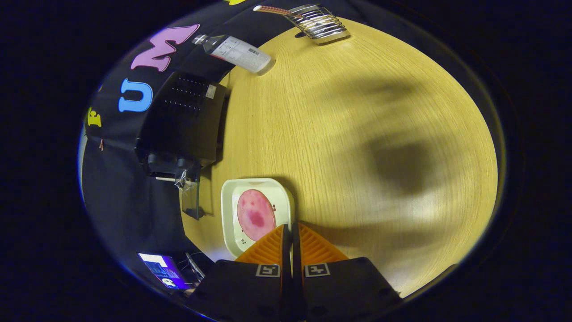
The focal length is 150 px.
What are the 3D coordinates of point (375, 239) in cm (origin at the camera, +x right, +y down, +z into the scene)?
(7.9, 7.8, 10.3)

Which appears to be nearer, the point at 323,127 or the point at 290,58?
the point at 323,127

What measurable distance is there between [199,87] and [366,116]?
0.370 meters

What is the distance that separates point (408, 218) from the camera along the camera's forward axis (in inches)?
3.41

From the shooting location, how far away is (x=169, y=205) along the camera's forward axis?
0.701 m

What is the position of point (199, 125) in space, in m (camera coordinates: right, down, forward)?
(-0.194, -0.101, 0.257)

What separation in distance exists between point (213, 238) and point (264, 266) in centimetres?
37.8

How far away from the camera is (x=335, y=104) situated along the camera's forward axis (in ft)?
0.476

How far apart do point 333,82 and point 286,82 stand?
8.8 cm

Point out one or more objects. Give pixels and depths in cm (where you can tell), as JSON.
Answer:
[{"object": "wooden tabletop", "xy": [357, 134], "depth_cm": 12.8}, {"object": "white square plate", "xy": [232, 197], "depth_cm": 23.0}, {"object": "clear plastic bottle", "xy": [239, 53]}, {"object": "black toaster oven", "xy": [185, 119], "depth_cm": 22.9}, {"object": "lit screen", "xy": [163, 270]}, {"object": "metal wire rack", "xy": [319, 22]}]

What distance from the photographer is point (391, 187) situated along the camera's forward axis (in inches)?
4.05

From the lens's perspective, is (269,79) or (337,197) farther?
(269,79)

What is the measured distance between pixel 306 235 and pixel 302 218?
1.58 inches

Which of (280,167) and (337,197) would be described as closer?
(337,197)

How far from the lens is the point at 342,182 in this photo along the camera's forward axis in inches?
5.28

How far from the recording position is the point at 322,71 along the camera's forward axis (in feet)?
0.517

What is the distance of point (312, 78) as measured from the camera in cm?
16.8

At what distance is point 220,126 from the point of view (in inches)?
13.53
